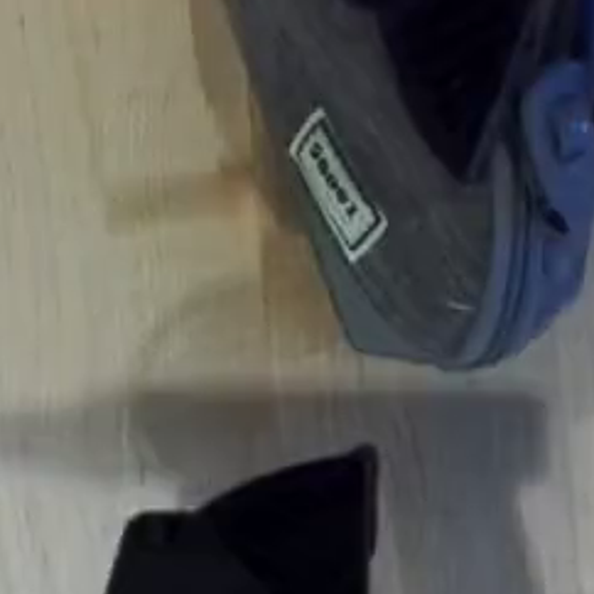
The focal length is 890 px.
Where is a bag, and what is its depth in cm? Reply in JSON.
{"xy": [462, 99], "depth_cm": 19.7}
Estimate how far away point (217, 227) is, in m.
0.279
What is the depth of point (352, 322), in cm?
27.0
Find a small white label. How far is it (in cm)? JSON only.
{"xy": [357, 222], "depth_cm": 24.3}
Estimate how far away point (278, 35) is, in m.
0.244
